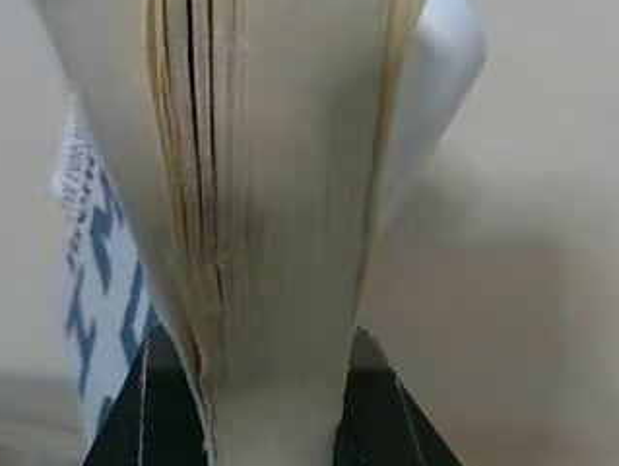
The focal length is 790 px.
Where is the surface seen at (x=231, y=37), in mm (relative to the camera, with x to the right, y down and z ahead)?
(-6, -16, 64)

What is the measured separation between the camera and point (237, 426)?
0.232ft

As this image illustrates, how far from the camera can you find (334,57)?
2.60 inches

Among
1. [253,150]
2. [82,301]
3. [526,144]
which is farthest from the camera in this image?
[526,144]

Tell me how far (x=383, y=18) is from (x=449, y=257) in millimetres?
190

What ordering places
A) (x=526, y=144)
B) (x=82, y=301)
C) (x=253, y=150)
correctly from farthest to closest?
(x=526, y=144) → (x=82, y=301) → (x=253, y=150)

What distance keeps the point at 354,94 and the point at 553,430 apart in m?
0.21

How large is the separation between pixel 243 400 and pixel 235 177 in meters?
0.02

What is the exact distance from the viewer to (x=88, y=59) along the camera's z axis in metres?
0.07

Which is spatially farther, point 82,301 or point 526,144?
point 526,144

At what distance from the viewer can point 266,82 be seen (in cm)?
6.5

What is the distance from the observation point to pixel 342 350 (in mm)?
72

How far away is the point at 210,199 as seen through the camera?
66mm

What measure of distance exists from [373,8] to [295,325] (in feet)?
0.09

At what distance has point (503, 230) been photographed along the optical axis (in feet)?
0.81

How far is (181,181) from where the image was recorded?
0.216 ft

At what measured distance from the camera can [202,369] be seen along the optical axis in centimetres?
6.9

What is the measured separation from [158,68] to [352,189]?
19 mm

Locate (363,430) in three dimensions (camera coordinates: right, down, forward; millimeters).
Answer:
(5, 18, 72)

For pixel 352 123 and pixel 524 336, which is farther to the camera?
pixel 524 336

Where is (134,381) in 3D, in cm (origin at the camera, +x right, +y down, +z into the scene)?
(-1.7, 1.4, 7.3)
